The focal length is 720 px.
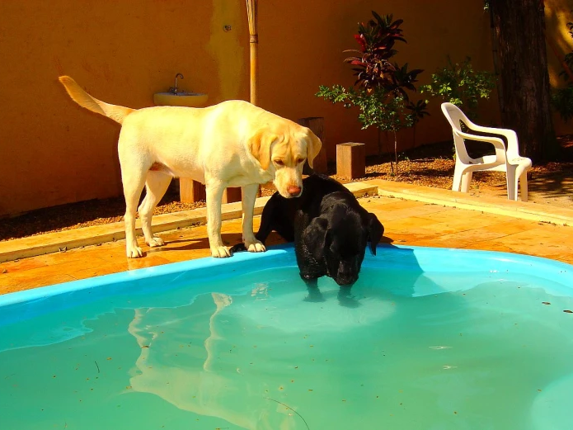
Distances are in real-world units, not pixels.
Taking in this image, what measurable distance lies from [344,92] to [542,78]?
3172mm

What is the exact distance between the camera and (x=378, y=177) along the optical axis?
9.54 metres

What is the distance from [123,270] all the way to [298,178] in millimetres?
1382

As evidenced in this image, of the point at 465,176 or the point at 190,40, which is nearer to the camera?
the point at 465,176

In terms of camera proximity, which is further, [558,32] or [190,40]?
[558,32]

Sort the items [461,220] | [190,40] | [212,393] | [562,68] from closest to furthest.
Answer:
[212,393] → [461,220] → [190,40] → [562,68]

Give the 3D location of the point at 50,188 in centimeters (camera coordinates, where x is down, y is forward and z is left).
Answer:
(-30, 806, 265)

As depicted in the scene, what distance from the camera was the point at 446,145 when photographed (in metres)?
12.1

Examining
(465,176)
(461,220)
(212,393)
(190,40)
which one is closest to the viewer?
(212,393)

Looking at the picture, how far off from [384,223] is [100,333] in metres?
2.71

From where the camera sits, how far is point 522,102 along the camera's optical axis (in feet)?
34.8

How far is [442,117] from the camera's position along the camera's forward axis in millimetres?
12186

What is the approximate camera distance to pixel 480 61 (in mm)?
12789

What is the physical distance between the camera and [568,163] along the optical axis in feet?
35.5

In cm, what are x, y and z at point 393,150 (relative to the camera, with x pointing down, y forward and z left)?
(-102, 1135, -169)

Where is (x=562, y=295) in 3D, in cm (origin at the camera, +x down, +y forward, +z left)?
(50, 447, -172)

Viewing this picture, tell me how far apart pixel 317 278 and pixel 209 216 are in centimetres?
85

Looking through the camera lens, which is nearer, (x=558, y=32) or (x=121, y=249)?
(x=121, y=249)

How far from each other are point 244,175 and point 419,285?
4.58 ft

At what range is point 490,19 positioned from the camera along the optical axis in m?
12.1

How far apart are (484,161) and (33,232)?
4.75 meters

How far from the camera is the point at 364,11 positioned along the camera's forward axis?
10893 millimetres

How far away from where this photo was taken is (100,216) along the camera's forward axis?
25.1 feet
